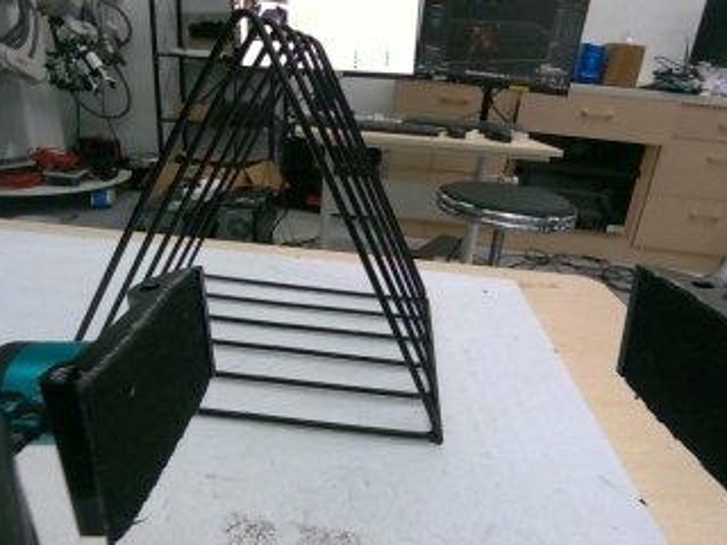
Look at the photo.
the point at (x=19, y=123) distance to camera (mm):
2506
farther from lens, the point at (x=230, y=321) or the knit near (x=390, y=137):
knit not visible
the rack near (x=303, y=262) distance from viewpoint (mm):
440
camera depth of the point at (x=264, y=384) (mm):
267
